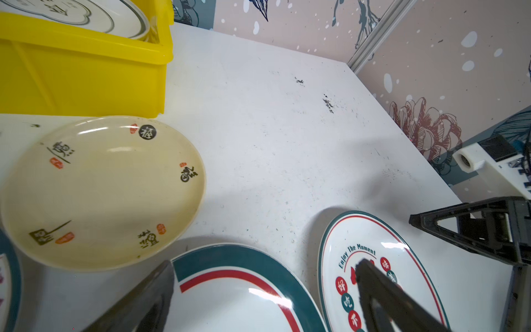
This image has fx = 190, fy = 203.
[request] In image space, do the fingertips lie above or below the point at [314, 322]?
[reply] Above
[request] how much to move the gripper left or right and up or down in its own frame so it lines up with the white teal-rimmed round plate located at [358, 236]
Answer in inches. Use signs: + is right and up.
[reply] [5.6, -5.1]
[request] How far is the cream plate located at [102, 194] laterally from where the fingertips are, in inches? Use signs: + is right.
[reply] -6.0
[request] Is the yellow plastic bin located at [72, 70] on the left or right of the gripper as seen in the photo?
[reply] left
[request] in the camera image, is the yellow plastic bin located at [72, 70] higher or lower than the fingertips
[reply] Higher
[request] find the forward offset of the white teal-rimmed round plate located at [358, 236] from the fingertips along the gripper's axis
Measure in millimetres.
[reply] 138
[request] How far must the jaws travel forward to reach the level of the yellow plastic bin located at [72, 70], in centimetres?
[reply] 12.9
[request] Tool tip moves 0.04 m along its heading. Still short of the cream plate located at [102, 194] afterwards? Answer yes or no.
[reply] Yes
